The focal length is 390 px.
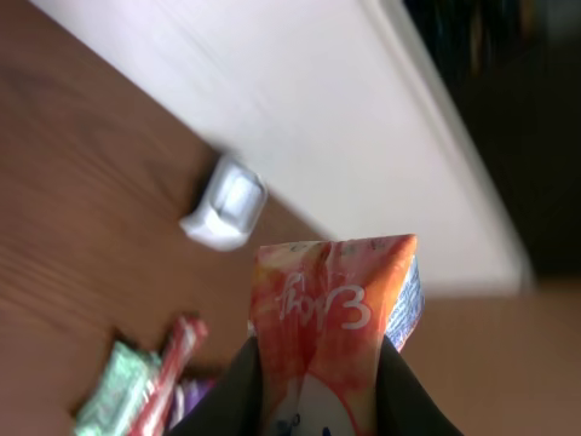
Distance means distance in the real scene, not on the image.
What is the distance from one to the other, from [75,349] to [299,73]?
1.457 feet

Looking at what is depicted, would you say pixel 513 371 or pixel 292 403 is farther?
pixel 513 371

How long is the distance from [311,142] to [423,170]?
18.9 cm

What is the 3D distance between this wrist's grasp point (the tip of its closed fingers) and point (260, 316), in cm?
1.5

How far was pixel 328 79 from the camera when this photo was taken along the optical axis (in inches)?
20.21

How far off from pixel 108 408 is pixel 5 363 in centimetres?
13.0

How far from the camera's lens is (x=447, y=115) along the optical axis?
557mm

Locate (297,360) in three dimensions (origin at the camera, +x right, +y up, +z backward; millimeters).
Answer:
(2, -29, -81)

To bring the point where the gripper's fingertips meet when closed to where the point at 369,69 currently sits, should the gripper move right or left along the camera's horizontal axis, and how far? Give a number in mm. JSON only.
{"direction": "right", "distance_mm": 96}

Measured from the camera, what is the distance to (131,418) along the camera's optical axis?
0.509m

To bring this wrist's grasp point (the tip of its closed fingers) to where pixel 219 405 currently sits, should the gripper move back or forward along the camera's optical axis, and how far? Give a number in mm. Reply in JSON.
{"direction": "back", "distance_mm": 33}

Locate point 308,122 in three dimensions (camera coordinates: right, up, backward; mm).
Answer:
(28, 144, -594)

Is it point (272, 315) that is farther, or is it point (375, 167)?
point (375, 167)

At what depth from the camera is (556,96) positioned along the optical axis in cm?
70.9

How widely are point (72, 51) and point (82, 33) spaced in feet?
0.096

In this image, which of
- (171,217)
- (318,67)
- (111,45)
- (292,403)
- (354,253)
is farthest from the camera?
(171,217)

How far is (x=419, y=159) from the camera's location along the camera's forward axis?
615 mm

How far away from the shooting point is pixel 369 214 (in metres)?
0.789

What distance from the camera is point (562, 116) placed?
0.738 m

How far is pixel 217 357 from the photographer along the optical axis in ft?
2.139

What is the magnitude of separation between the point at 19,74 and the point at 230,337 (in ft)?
1.573

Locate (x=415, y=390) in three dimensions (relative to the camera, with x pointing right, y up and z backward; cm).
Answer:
(2.1, -2.9, -6.5)

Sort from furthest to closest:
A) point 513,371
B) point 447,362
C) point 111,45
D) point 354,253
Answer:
point 447,362
point 513,371
point 111,45
point 354,253

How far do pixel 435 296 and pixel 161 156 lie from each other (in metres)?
0.848

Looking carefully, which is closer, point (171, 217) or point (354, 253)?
point (354, 253)

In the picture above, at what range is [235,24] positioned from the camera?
47.1cm

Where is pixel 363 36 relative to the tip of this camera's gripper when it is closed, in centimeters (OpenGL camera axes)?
(8.2, 24.5, -35.9)
